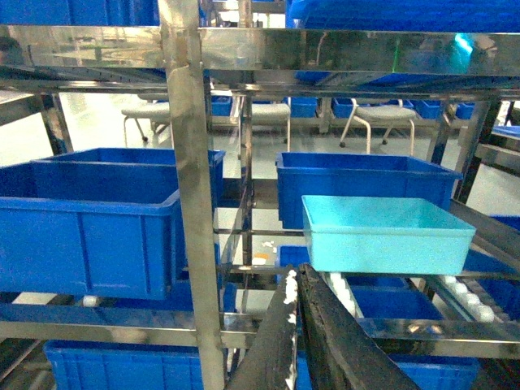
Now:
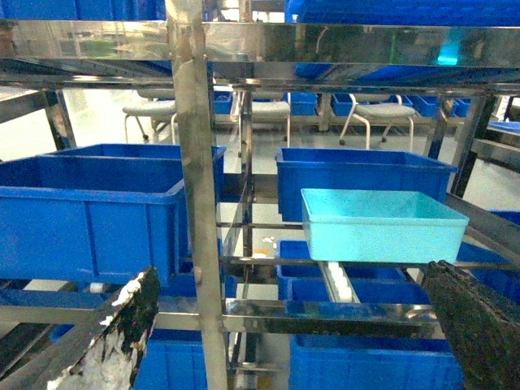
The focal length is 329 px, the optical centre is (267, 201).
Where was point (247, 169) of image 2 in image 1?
[247, 173]
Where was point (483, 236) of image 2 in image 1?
[488, 244]
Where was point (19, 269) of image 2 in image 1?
[10, 281]
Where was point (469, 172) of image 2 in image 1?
[472, 177]
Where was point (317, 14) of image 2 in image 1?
[320, 19]
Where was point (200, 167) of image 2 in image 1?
[196, 176]
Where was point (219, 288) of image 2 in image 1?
[217, 303]
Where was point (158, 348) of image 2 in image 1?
[155, 360]
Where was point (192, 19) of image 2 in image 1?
[188, 23]
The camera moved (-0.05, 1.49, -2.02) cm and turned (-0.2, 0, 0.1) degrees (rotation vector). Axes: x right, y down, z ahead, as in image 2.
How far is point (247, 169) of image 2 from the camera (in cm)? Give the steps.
Same point in image 1: (247, 173)
Lens distortion: small
Without the rotation = (247, 173) rotated by (0.2, 0, -0.1) degrees = (247, 172)
Shift in y = 172 - 169 = 3 px, too small to triangulate
Depth by eye ≈ 118.3 cm
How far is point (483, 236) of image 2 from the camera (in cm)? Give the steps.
Same point in image 1: (488, 244)
Lens distortion: small
Without the rotation = (488, 244) rotated by (0.2, 0, -0.1) degrees = (488, 242)
Shift in y = 242 - 236 = 6 px, too small to triangulate
Depth by eye ≈ 88.8 cm
